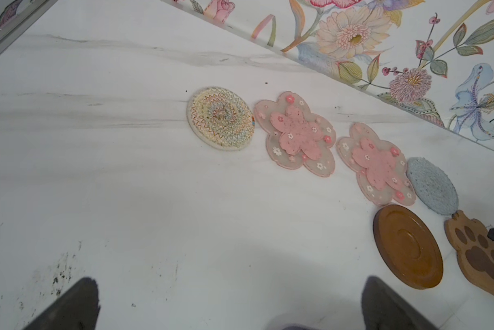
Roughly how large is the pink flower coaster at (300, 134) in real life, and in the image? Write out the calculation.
Real size ≈ 14.2 cm
Edge pixels: (283, 93), (312, 172)
Size in the image = √((312 − 283)² + (172 − 93)²) = 84 px
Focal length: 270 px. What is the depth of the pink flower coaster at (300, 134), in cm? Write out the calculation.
Depth = focal length × real size ÷ size in the image = 270 × 14.2 ÷ 84 = 45.6 cm
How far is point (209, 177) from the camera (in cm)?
34.6
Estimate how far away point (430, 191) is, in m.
0.482
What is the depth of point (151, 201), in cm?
30.4
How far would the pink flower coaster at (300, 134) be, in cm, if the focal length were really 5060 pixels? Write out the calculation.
Depth = focal length × real size ÷ size in the image = 5060 × 14.2 ÷ 84 = 855.4 cm
